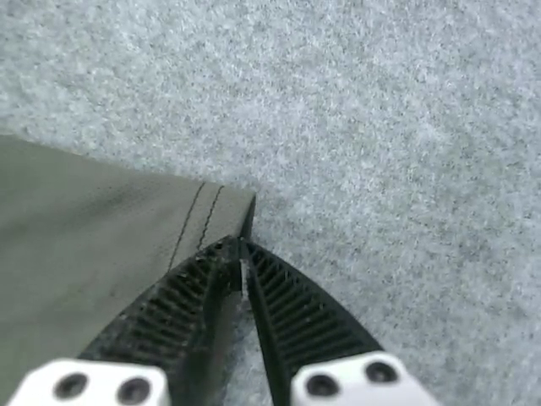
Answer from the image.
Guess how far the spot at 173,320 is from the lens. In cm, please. 9
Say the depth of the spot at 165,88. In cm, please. 15
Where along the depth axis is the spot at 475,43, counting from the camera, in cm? 17
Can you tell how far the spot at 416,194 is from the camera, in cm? 16
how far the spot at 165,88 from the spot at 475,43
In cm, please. 14
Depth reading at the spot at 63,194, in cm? 14
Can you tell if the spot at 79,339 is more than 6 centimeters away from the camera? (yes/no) yes
